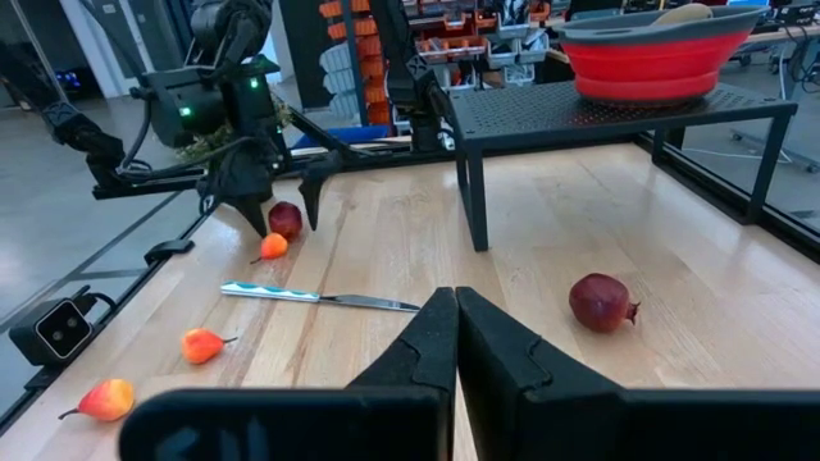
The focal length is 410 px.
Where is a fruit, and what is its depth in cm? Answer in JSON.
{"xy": [203, 345], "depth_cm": 36.5}
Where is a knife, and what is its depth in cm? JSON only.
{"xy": [237, 288], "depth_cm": 45.3}
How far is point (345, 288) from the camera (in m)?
0.446
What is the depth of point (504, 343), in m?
0.072
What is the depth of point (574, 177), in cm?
63.0
